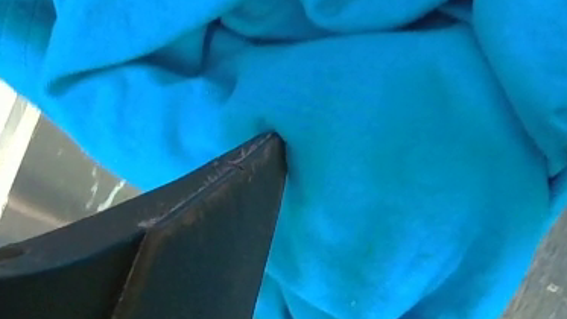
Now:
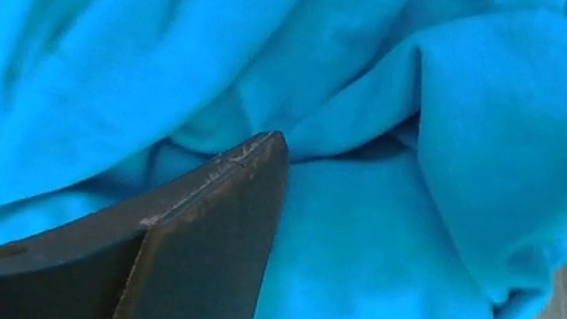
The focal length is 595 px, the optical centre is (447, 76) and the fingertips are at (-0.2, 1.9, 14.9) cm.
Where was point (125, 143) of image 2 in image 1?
[181, 21]
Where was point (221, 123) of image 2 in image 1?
[273, 8]
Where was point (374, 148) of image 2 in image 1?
[429, 20]
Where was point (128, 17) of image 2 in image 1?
out of view
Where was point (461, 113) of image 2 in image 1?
out of view
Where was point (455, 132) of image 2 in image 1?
out of view
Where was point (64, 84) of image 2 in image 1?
out of view
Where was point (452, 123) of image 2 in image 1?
out of view
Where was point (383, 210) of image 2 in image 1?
[439, 87]
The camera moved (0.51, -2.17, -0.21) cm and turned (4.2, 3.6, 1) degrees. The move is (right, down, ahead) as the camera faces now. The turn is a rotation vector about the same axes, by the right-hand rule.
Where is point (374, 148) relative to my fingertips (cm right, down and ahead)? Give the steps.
In image 1: (429, 20)
Lens distortion: small
Corrected for the turn = (429, 20) rotated by (-4.2, -3.6, -1) degrees = (391, 64)
Disparity in y = 64 − 148 = -84 px
Pixels from centre = 64 − 76 = -12 px
Depth = (focal length × move down − pixels from centre × move ahead) / disparity = (595 × (-2.17) − (-12) × (-0.21)) / (-84) = (-1291.15 − 2.52) / (-84) = -1293.67 / (-84) = 15.4 cm
Right of the camera = (x − centre x) × depth / focal length = (374 − 447) × 15.4 / 595 = -1.9 cm
Down from the camera = (y − centre y) × depth / focal length = (148 − 76) × 15.4 / 595 = 1.9 cm
Offset = (right, down, depth) − fingertips = (-1.9, 1.9, 15.4) − (-0.2, 1.9, 14.9) = (-1.7, 0.0, 0.5) cm
Between the fingers? yes
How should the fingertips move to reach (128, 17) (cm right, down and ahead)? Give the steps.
In image 1: out of view, so can't triangulate
Depth ≈ 15.5 cm
Right of the camera = (x − centre x) × depth / focal length = (128 − 447) × 15.5 / 595 = -8.3 cm
Down from the camera = (y − centre y) × depth / focal length = (17 − 76) × 15.5 / 595 = -1.5 cm
Offset = (right, down, depth) − fingertips = (-8.3, -1.5, 15.5) − (-0.2, 1.9, 14.9) = (-8.1, -3.4, 0.6) cm
Between the fingers? no
